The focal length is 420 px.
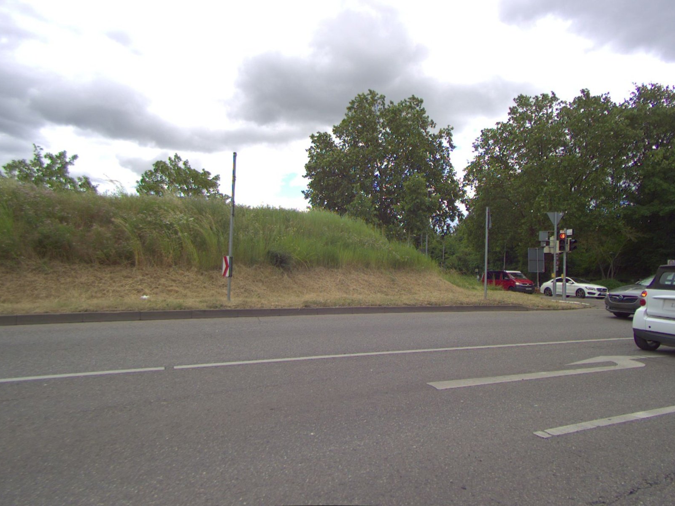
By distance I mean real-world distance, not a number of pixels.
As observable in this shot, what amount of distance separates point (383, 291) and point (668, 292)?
7765mm

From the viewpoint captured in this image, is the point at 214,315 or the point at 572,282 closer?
the point at 214,315

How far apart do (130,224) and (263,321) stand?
19.9 ft

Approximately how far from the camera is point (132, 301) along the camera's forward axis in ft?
28.4

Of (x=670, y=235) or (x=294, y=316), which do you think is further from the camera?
(x=670, y=235)

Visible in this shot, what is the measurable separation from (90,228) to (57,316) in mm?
4337

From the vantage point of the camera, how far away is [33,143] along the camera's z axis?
27.4 m

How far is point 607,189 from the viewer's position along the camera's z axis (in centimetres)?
3995

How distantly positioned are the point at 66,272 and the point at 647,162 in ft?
147

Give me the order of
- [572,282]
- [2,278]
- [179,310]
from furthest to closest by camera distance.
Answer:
[572,282], [2,278], [179,310]

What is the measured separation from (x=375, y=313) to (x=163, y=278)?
5.88m

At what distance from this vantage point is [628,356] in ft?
21.4

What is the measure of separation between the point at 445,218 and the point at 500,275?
31.3ft

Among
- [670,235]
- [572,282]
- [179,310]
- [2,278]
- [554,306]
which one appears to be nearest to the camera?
[179,310]

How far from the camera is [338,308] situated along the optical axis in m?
10.6

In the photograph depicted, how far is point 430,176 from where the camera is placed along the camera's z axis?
3969cm

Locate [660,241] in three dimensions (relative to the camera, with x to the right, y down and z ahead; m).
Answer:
(30.83, -1.06, 40.21)

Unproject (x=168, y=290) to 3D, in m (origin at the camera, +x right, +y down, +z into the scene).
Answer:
(-4.49, 0.95, 10.91)

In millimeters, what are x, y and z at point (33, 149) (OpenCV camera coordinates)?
(-20497, -6683, 27692)

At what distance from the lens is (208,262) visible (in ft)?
41.5

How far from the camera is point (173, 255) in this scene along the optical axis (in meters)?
12.2

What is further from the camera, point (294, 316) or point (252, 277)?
point (252, 277)

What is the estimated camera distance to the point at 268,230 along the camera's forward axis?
15059 millimetres
